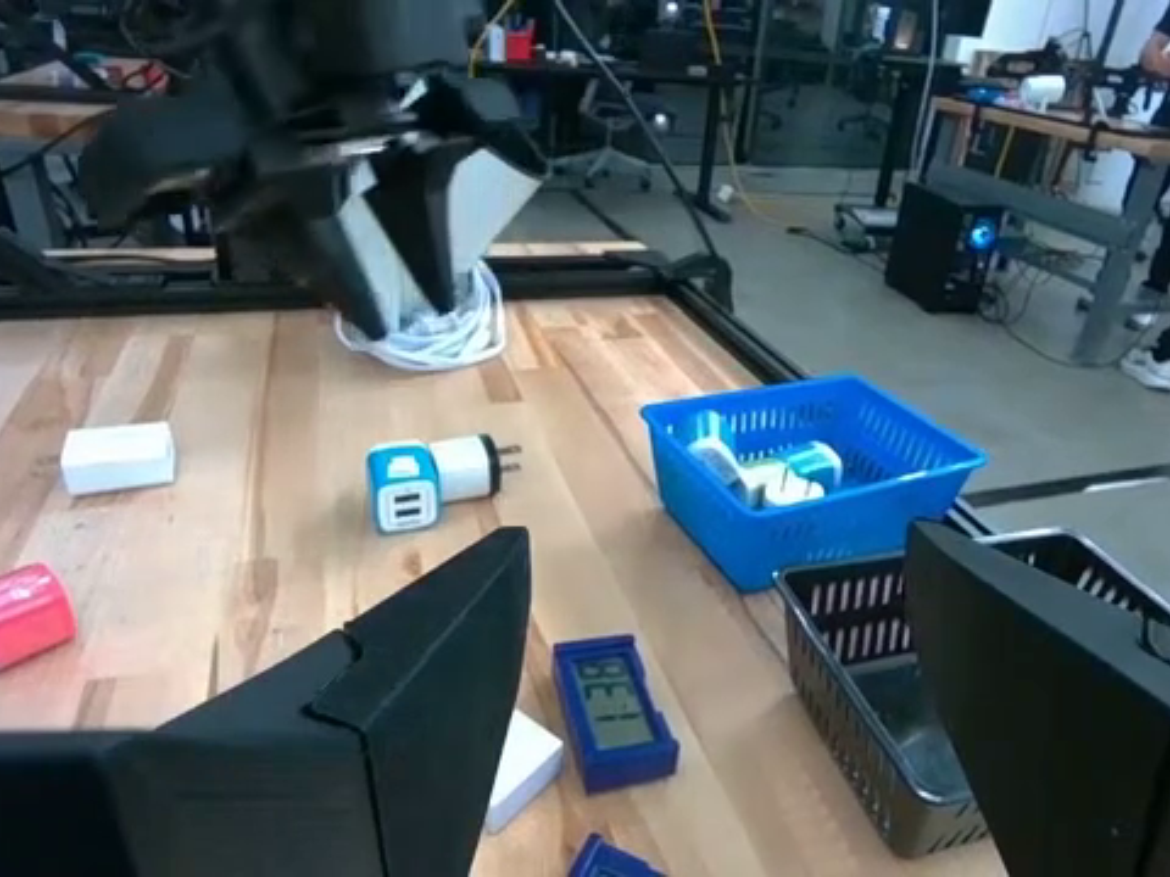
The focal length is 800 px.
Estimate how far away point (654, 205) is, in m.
5.01
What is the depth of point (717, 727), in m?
0.32
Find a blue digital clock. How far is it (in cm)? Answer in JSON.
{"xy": [617, 729], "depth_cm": 29.9}
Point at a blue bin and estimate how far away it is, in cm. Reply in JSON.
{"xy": [861, 515], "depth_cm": 38.2}
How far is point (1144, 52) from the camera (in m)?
2.90
